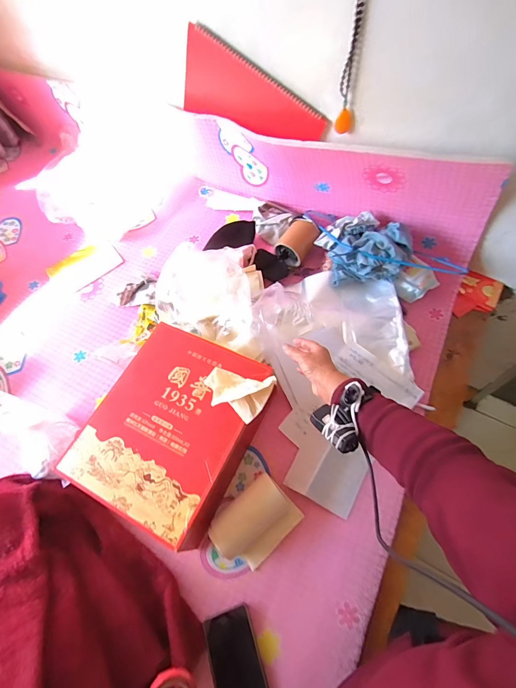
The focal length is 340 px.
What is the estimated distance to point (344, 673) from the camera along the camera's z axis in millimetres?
535

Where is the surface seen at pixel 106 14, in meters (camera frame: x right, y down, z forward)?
(-0.445, -0.969, 0.993)

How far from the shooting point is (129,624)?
1.760 feet

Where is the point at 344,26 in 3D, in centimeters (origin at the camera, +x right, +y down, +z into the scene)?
(16.0, -58.4, 62.2)

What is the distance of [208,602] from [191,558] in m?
0.076

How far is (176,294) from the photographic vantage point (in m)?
0.746

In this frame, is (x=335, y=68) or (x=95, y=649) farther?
(x=335, y=68)

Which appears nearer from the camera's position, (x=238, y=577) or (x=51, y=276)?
(x=238, y=577)

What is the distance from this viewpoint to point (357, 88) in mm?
701

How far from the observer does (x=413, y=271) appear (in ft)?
2.660

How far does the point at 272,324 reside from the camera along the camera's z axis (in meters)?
0.715

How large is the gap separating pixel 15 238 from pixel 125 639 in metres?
1.170

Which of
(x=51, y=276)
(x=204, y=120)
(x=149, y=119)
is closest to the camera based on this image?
(x=204, y=120)

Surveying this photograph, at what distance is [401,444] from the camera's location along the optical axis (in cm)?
41.7

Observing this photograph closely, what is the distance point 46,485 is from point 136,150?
3.716ft

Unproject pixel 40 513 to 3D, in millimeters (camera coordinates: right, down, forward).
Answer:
(-395, 307, 613)

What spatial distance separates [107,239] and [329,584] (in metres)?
1.059

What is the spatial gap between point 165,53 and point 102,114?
1.052ft

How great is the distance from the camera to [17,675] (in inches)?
17.82

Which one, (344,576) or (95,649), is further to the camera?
(344,576)

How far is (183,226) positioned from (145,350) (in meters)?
0.512

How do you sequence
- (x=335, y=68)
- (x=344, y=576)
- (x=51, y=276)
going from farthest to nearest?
(x=51, y=276) → (x=335, y=68) → (x=344, y=576)

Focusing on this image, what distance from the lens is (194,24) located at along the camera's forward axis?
2.516 feet
